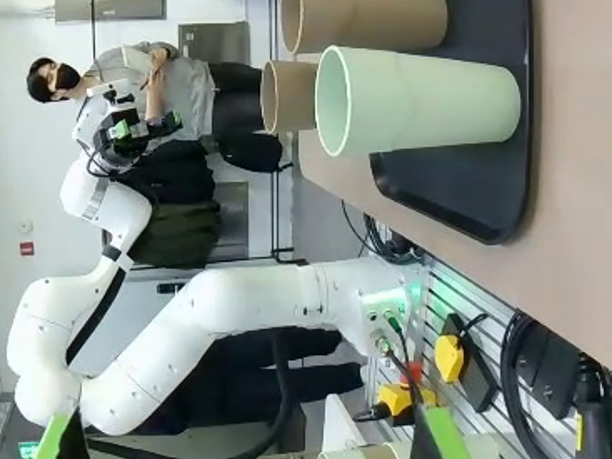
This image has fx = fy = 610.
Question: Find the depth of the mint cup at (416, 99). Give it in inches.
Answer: About 17.1 in.

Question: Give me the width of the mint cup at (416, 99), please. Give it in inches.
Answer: That'd be about 2.9 in.

